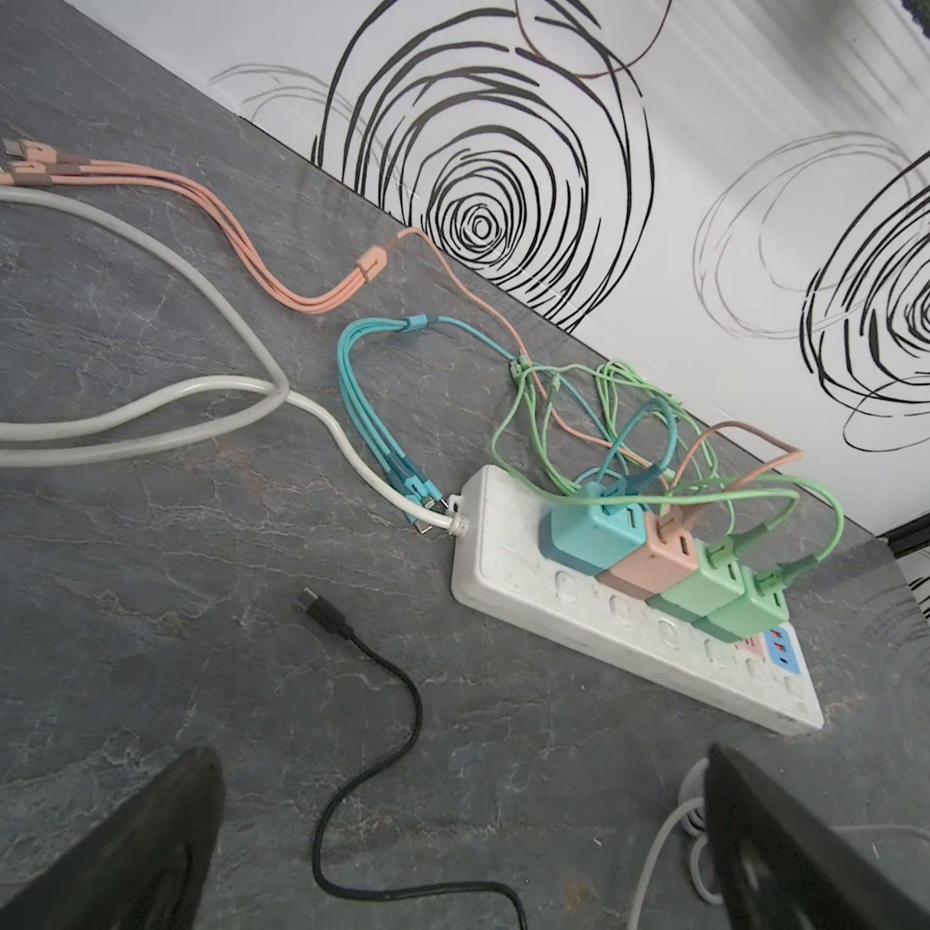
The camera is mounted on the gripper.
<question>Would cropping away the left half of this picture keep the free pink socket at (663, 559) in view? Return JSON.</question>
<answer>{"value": "yes"}</answer>
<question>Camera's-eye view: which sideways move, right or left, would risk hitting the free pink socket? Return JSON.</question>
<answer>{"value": "right"}</answer>
